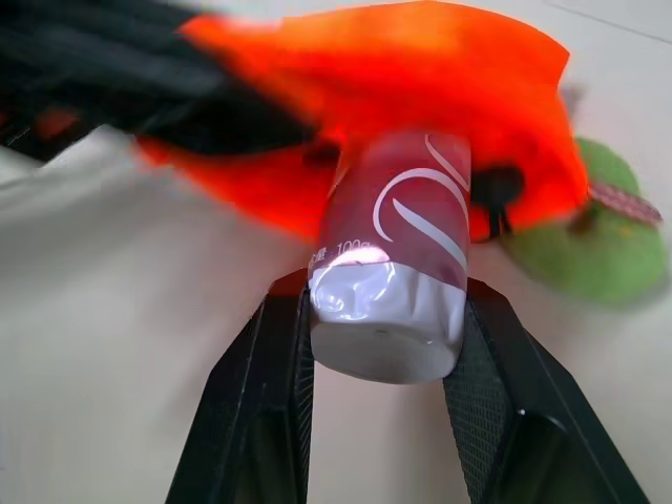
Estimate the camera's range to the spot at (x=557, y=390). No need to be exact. Roughly 0.06 meters.
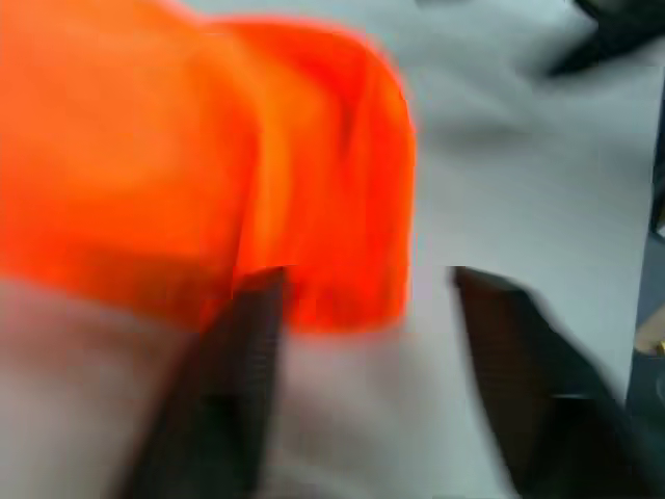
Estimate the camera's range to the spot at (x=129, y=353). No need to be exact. Roughly 0.11 meters.
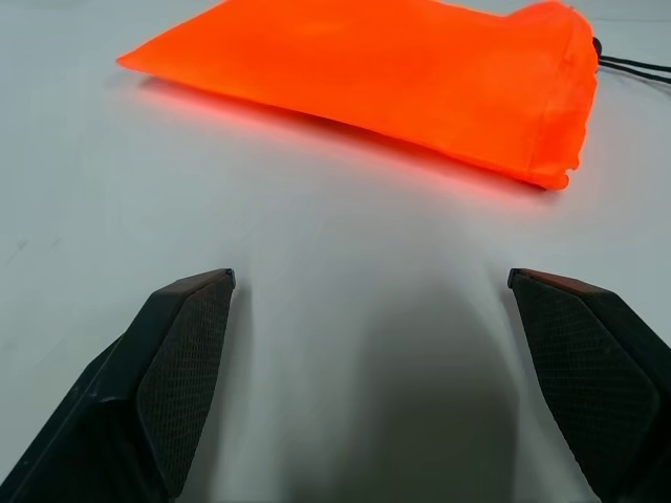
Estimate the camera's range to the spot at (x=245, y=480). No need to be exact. Roughly 0.08 meters.
